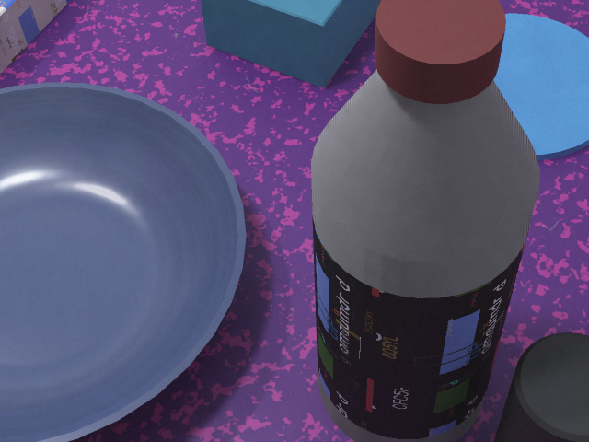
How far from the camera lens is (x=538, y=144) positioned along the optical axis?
1.441 feet

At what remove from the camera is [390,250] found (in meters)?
0.261

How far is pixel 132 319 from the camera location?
1.293 feet

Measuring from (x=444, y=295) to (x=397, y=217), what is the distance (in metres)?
0.031

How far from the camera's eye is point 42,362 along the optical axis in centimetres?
38.4

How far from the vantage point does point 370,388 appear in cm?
32.5

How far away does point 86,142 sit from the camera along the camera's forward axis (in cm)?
43.6

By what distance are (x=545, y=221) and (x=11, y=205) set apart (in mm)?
225

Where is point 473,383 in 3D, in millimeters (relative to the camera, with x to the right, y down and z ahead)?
(59, 53, 330)

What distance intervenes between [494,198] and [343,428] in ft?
0.453

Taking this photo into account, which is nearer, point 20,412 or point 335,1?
point 20,412

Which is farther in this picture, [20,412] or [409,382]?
[20,412]

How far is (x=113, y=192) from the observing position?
0.430 meters

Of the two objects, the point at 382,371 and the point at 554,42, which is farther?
the point at 554,42

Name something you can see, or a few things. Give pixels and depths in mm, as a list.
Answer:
- bottle (419, 226): 256 mm

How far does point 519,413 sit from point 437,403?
0.038 meters

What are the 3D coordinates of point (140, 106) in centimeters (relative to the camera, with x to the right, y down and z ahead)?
(-6.5, -4.9, 42.8)

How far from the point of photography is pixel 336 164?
0.872ft
